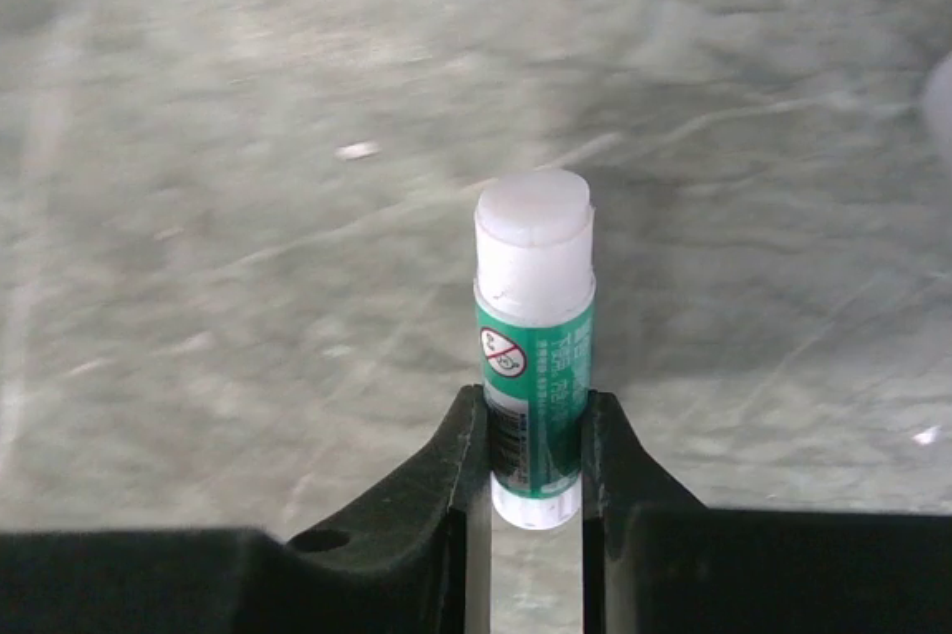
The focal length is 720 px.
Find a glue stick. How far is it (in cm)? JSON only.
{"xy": [532, 206], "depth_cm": 10.3}
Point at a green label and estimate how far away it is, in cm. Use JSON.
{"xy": [532, 358], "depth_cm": 11.4}
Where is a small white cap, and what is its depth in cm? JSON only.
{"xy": [537, 515], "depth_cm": 14.0}
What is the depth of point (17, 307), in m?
0.163
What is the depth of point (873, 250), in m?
0.131
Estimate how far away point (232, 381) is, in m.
0.173
